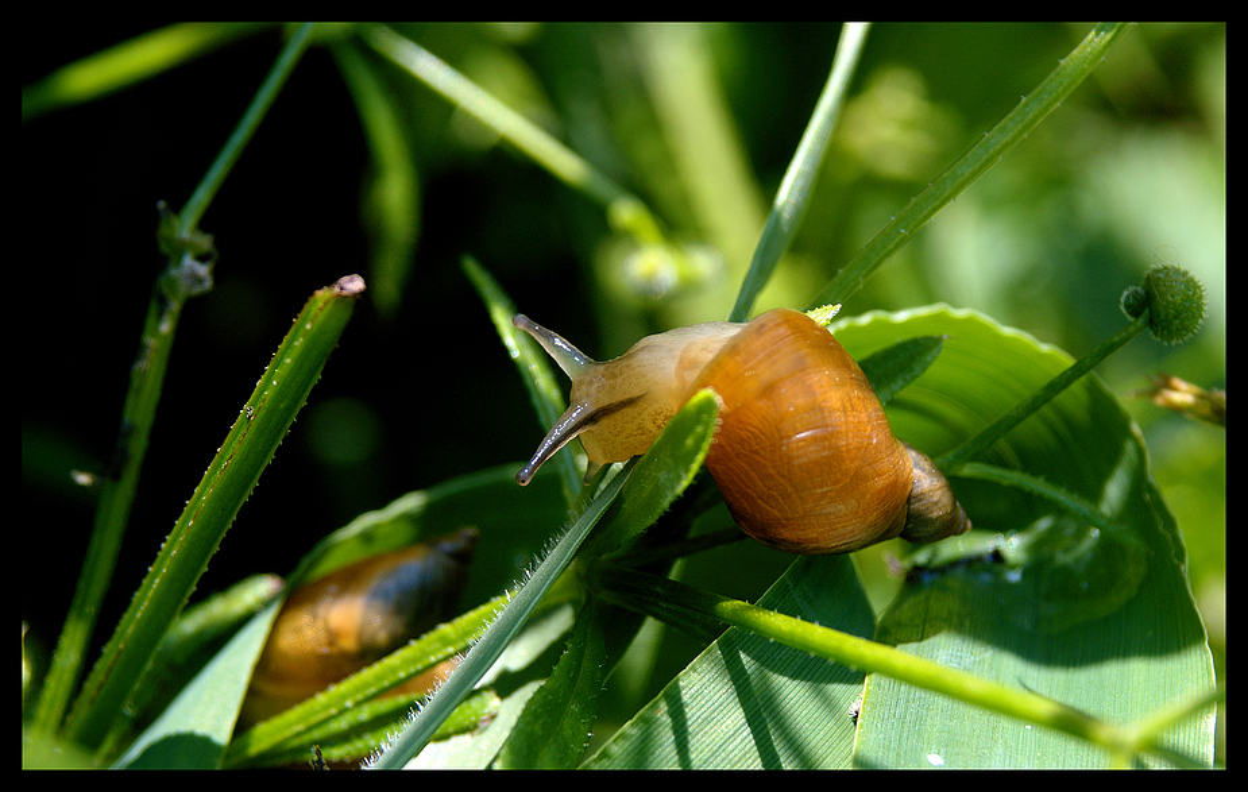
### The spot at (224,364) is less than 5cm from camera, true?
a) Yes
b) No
b

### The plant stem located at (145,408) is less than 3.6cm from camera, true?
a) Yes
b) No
b

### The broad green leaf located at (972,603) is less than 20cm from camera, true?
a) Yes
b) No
a

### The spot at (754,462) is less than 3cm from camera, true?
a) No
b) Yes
a

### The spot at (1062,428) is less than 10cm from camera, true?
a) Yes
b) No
a

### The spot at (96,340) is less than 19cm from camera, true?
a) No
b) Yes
b

